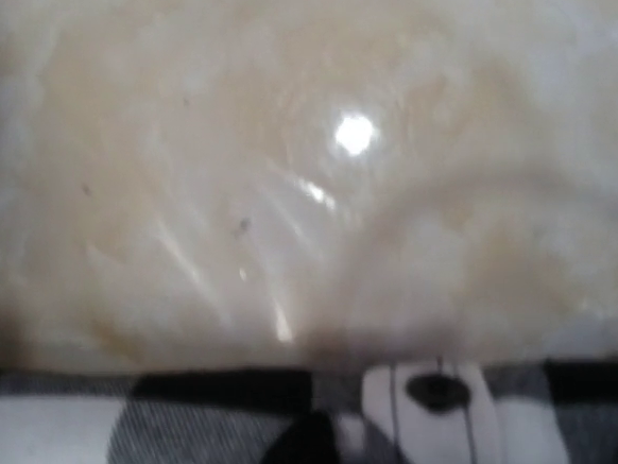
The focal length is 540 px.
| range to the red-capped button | not visible |
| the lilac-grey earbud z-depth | not visible |
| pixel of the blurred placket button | [432, 390] |
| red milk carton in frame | false |
